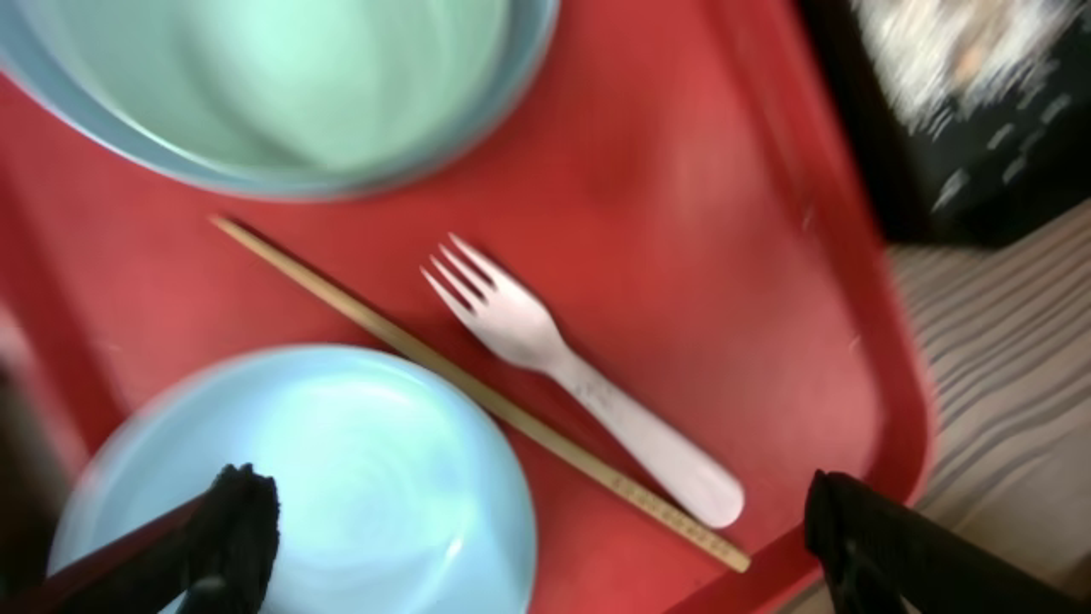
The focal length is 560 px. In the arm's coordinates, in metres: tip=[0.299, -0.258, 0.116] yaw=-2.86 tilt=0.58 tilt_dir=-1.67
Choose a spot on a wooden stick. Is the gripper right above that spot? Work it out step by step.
Wooden stick: pixel (486, 406)
Where the gripper would land: (477, 428)
Offset right in the picture ≈ 0.004 m
Offset up in the picture ≈ 0.006 m
Picture right, in the arm's axes = (cos(yaw), sin(yaw)) = (cos(-2.86), sin(-2.86)) = (-0.961, -0.278)
Picture up, in the arm's axes = (-sin(yaw), cos(yaw)) = (0.278, -0.961)
Move = offset right * picture right + offset up * picture up = 0.004 * (-0.961, -0.278) + 0.006 * (0.278, -0.961) = (-0.002, -0.007) m
Goal = tip + move = (0.299, -0.258) + (-0.002, -0.007) = (0.297, -0.265) m
Distance to move = sqrt((-0.002)^2 + (-0.007)^2) = 0.007 m
Lined up (within 0.02 m)? 0.007 < 0.02, so yes
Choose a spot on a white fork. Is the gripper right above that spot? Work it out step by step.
White fork: pixel (580, 384)
Where the gripper would land: (477, 428)
Offset right in the picture ≈ 0.039 m
Offset up in the picture ≈ 0.015 m
Picture right, in the arm's axes = (cos(yaw), sin(yaw)) = (cos(-2.86), sin(-2.86)) = (-0.961, -0.278)
Picture up, in the arm's axes = (-sin(yaw), cos(yaw)) = (0.278, -0.961)
Move = offset right * picture right + offset up * picture up = 0.039 * (-0.961, -0.278) + 0.015 * (0.278, -0.961) = (-0.033, -0.025) m
Goal = tip + move = (0.299, -0.258) + (-0.033, -0.025) = (0.266, -0.283) m
Distance to move = sqrt((-0.033)^2 + (-0.025)^2) = 0.041 m
Lined up (within 0.02 m)? 0.041 >= 0.02, so no
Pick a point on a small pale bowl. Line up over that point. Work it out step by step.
Small pale bowl: pixel (326, 486)
Where the gripper would land: (477, 428)
Offset right in the picture ≈ -0.051 m
Offset up in the picture ≈ -0.021 m
Picture right, in the arm's axes = (cos(yaw), sin(yaw)) = (cos(-2.86), sin(-2.86)) = (-0.961, -0.278)
Picture up, in the arm's axes = (-sin(yaw), cos(yaw)) = (0.278, -0.961)
Move = offset right * picture right + offset up * picture up = -0.051 * (-0.961, -0.278) + (-0.021) * (0.278, -0.961) = (0.043, 0.034) m
Goal = tip + move = (0.299, -0.258) + (0.043, 0.034) = (0.342, -0.224) m
Distance to move = sqrt(0.043^2 + 0.034^2) = 0.055 m
Already lined up (within 0.02 m)? 0.055 >= 0.02, so no
